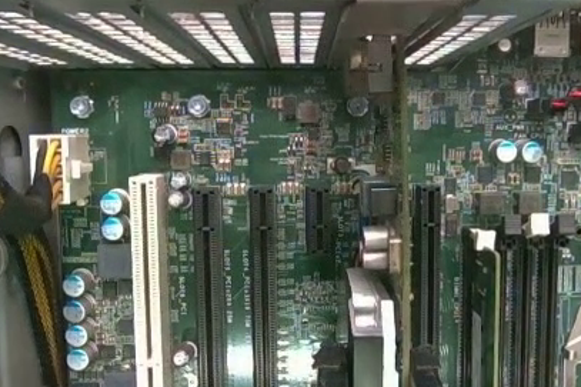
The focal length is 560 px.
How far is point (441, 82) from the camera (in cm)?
21.4
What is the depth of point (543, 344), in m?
0.222
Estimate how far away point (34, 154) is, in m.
0.180
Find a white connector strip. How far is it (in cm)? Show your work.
Location: (146, 186)
Edge pixels: (133, 295), (169, 294)
Apparent size = sqrt((169 - 133)**2 + (295 - 294)**2) = 36 px
Physical size ~ 1.2 cm
Distance = focal length * physical size / apparent size = 560 * 1.2 / 36 = 18.7 cm
